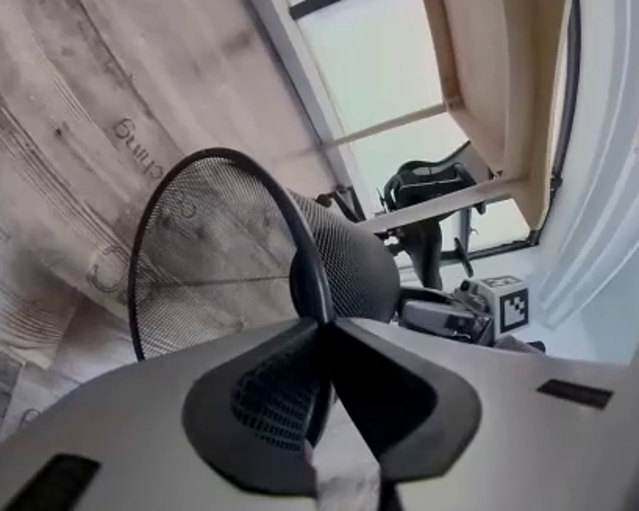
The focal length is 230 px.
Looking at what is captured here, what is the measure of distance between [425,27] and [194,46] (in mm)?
1202

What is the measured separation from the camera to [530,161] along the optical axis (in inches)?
17.23

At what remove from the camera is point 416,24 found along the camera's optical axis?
808 millimetres

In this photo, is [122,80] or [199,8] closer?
[122,80]

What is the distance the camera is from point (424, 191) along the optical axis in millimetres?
892

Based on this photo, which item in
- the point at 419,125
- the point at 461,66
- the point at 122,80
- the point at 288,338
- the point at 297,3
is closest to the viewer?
the point at 288,338

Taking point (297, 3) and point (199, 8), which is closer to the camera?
point (199, 8)

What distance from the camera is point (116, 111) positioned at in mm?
252

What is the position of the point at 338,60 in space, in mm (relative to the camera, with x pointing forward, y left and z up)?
(1035, -105, 1088)

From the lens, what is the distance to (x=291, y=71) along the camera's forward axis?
858 millimetres

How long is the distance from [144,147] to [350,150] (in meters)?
1.387

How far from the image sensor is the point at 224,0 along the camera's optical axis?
1.507 feet

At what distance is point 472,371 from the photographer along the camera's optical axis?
62 millimetres

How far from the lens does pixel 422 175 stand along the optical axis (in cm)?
100.9

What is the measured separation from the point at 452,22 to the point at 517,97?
561mm

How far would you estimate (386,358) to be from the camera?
8.0cm

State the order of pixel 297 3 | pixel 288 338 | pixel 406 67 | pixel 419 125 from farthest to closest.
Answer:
pixel 419 125
pixel 406 67
pixel 297 3
pixel 288 338

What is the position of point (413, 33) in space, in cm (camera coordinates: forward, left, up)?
(85.3, -51.2, 115.6)

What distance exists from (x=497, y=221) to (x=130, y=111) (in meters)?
2.561

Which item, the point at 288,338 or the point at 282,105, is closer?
the point at 288,338

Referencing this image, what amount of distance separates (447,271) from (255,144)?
242.0 centimetres

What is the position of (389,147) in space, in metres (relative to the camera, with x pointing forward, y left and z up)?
(1.459, -0.489, 0.728)

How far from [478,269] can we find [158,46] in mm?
2900
